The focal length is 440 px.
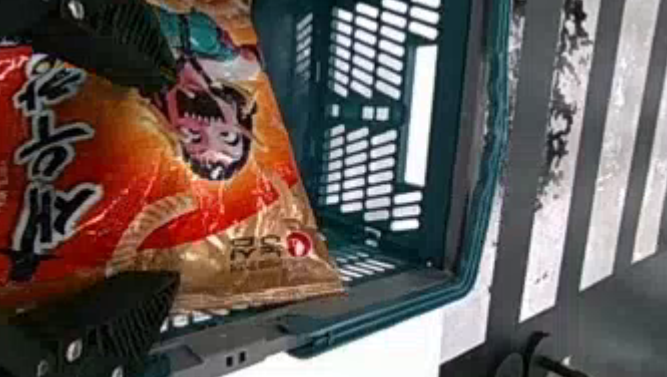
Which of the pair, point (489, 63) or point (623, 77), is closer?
point (489, 63)

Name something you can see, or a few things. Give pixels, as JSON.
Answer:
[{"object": "snack bag", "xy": [205, 211]}]

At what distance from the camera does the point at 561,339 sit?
2.77m

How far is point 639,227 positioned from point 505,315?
184.9 cm

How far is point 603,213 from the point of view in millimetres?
2825

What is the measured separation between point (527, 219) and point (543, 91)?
2.088ft

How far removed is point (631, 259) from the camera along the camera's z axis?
11.016ft

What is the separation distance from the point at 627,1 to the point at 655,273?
8.421ft

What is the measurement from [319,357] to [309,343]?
24.7cm

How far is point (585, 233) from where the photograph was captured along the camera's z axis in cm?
270.0

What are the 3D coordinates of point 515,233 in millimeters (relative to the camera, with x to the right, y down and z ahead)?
(897, 222, 2151)

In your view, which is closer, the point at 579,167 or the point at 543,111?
the point at 543,111

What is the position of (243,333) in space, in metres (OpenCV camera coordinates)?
(-0.037, 0.060, 0.181)

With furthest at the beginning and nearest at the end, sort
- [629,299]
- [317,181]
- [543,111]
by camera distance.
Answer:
[629,299]
[543,111]
[317,181]

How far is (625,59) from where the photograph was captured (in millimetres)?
2598

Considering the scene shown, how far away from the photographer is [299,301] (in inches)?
8.27

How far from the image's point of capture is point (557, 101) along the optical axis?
2167 millimetres

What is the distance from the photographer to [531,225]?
2.24 meters
